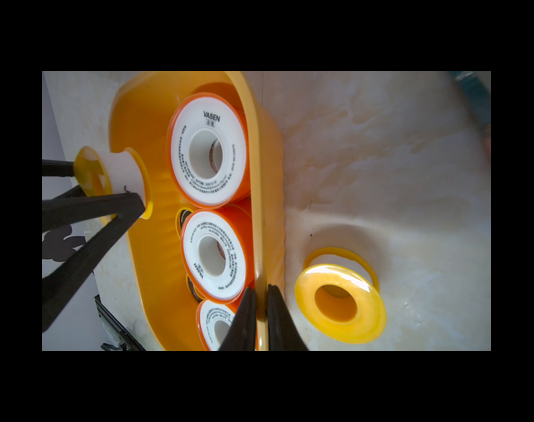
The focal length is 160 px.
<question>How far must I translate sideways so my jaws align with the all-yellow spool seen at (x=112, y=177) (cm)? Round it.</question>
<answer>Close to 11 centimetres to the left.</answer>
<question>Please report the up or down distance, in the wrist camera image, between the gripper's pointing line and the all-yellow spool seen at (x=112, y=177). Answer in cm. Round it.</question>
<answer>Go 6 centimetres up.</answer>
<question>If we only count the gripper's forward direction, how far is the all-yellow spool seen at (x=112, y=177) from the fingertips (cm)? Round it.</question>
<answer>Looks like 4 centimetres.</answer>
